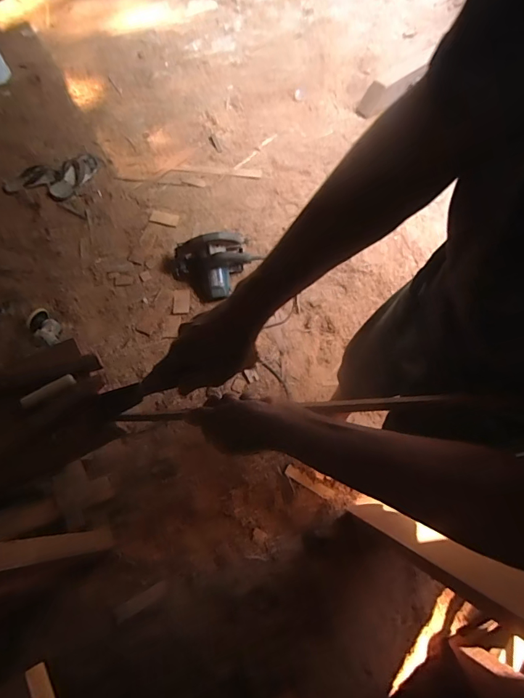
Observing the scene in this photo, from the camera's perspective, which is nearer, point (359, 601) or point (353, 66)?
point (359, 601)

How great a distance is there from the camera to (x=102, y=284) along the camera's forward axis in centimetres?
139.1

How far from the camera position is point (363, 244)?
1.227 feet

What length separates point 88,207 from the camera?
1517 mm

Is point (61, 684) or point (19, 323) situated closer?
point (61, 684)

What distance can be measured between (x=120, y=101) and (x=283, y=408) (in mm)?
1853

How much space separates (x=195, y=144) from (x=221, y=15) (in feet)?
2.399

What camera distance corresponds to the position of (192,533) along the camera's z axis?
99.4cm

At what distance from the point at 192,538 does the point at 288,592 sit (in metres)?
0.266

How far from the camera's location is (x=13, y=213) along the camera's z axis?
57.75 inches

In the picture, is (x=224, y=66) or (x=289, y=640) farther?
(x=224, y=66)

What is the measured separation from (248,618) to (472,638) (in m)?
0.513

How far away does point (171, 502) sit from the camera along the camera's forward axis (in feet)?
3.338

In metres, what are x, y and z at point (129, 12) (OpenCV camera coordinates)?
(-0.619, -1.578, 1.924)

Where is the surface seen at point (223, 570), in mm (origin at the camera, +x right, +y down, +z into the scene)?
(-91, 542, 966)

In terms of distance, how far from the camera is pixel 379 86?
5.311 ft

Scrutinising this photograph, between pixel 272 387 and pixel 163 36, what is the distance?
1715 millimetres

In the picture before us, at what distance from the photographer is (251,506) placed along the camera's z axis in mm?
1065

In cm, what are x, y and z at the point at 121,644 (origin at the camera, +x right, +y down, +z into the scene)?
(-29.8, 63.3, 84.7)

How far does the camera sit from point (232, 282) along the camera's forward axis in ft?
4.649

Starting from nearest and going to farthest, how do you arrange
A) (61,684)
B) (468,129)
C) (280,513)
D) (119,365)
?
(468,129)
(61,684)
(280,513)
(119,365)

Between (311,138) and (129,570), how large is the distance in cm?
162.9

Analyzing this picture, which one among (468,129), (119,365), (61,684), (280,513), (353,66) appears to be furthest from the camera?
(353,66)
